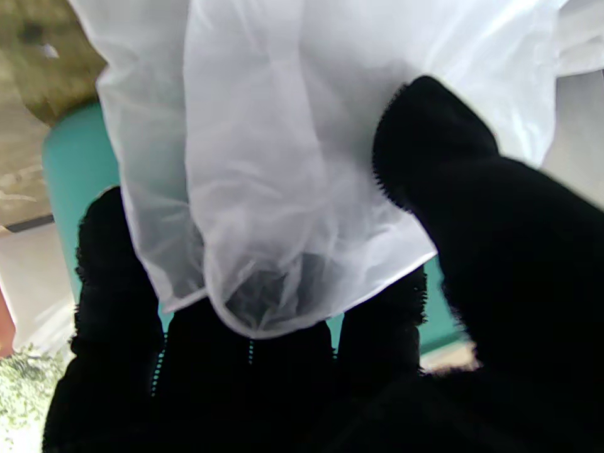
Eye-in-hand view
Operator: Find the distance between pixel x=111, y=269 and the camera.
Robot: about 9.1 cm
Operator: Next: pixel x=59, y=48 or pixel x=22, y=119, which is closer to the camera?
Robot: pixel x=59, y=48
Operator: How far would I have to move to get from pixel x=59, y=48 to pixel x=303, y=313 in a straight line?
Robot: about 11.2 cm
